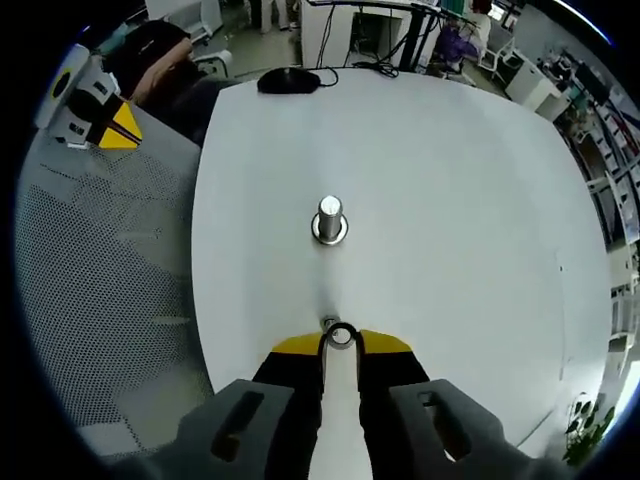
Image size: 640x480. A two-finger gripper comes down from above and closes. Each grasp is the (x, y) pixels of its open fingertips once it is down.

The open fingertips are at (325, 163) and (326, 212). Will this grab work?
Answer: No

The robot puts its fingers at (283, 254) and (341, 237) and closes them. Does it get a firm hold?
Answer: No

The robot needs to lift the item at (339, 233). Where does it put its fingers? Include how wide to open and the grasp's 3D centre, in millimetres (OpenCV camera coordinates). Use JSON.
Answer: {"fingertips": [[306, 218], [352, 222]], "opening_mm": 40, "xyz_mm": [-2, -17, 186]}

